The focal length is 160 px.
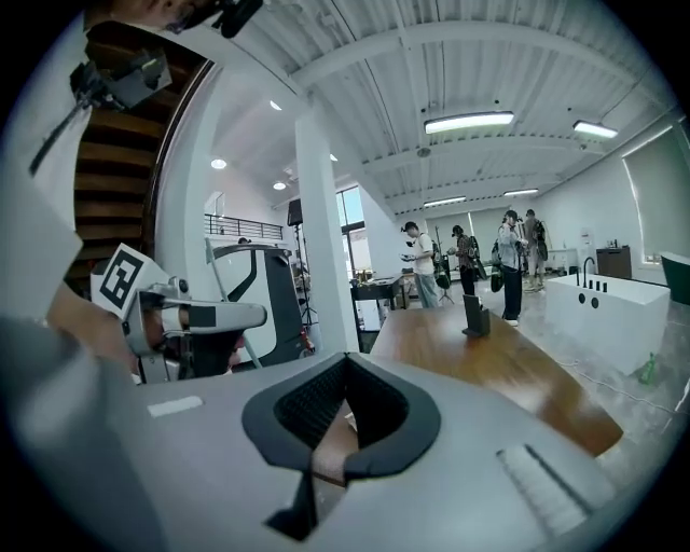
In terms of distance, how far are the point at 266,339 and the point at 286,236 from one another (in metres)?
6.664

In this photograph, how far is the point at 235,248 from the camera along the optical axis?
1.004 m

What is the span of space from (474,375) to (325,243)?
3.726 feet

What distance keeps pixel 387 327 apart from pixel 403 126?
8.337 ft

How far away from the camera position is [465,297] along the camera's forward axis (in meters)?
0.573

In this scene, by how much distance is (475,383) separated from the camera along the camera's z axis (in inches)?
11.97

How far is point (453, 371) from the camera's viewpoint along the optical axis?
380 mm

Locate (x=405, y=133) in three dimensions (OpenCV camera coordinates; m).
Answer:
(0.847, -2.026, 1.849)

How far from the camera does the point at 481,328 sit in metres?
0.510

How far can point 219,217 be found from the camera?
4.596 m

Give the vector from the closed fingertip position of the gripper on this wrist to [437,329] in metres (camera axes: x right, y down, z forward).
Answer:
(0.420, 0.207, 0.565)

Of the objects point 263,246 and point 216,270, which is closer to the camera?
point 216,270

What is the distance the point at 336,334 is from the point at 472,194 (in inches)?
183.16

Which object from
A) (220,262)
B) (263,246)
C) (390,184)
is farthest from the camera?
(390,184)

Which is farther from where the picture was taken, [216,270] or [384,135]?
[384,135]

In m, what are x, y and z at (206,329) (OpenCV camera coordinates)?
(-0.127, 0.051, 0.115)

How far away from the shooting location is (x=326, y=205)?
1.181 meters

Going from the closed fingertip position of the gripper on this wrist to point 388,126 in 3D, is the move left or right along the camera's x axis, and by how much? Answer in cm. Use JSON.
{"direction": "right", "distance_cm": 56.9}

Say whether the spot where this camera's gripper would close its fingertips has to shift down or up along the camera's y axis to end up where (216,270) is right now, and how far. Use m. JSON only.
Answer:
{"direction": "up", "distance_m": 0.066}

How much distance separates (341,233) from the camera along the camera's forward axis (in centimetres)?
134.1

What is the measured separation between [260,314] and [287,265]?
4.175 ft

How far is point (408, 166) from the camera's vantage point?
2.758 meters

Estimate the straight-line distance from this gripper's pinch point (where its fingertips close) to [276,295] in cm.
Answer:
123.5

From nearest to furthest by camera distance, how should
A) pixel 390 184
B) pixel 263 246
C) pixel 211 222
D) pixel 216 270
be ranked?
pixel 216 270 < pixel 263 246 < pixel 390 184 < pixel 211 222

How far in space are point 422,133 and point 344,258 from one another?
78.19 inches

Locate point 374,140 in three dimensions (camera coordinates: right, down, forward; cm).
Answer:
(41.2, -199.9, 204.3)

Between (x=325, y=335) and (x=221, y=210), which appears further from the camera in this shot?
(x=221, y=210)
